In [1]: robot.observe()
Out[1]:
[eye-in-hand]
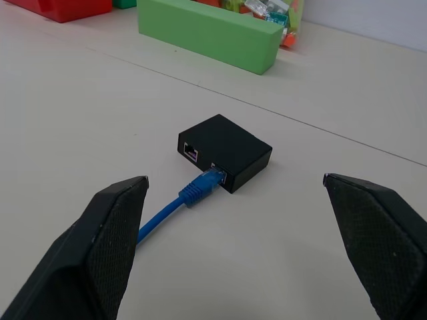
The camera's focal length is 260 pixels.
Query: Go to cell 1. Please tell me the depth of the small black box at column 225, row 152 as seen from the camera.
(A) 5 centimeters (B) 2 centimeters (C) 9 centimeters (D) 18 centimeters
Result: (D) 18 centimeters
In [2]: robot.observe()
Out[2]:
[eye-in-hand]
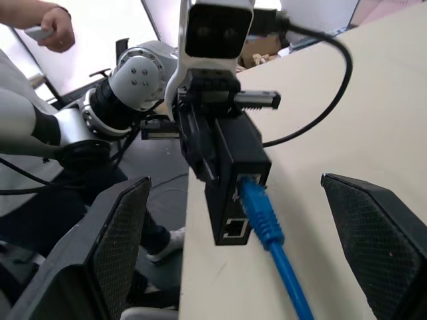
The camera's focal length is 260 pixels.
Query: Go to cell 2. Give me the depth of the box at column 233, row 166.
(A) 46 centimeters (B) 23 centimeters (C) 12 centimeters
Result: (C) 12 centimeters
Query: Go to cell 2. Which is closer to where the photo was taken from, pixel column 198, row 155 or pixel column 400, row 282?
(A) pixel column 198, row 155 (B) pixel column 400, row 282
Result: (B) pixel column 400, row 282
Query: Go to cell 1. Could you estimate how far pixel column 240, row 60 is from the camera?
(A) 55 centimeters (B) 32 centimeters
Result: (B) 32 centimeters
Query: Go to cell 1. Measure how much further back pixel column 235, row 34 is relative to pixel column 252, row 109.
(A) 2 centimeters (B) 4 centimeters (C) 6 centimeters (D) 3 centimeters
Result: (B) 4 centimeters
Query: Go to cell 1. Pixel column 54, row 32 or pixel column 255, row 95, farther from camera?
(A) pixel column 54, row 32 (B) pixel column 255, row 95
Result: (A) pixel column 54, row 32
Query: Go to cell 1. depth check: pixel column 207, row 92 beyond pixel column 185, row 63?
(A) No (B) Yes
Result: (A) No
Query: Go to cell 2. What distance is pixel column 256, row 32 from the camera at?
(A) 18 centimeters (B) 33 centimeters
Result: (A) 18 centimeters
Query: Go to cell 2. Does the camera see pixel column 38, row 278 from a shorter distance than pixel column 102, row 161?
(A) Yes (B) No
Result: (A) Yes
